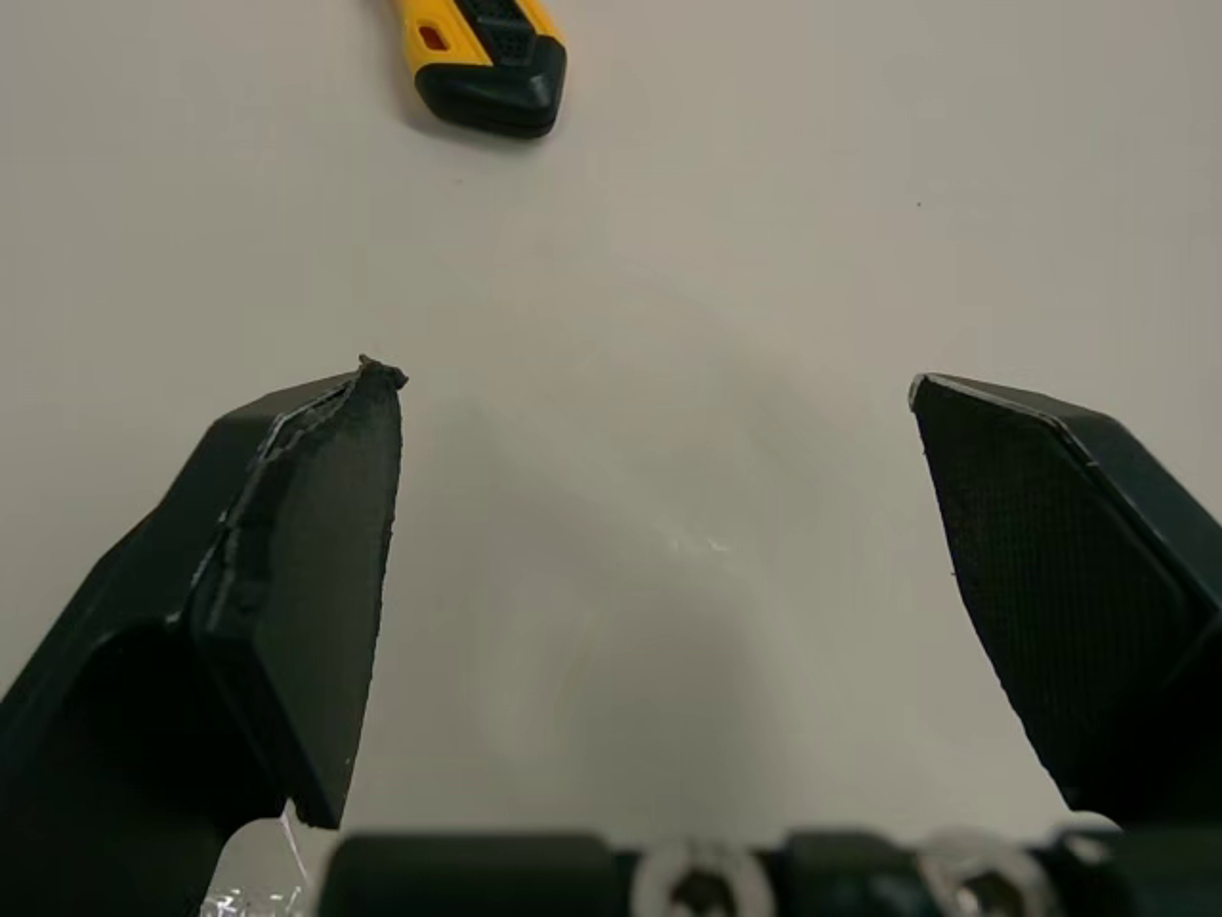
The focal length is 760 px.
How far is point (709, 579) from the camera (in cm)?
12.3
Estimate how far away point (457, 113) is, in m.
0.159
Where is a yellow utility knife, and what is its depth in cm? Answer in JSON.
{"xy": [485, 58], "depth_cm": 15.4}
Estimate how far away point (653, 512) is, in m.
0.128
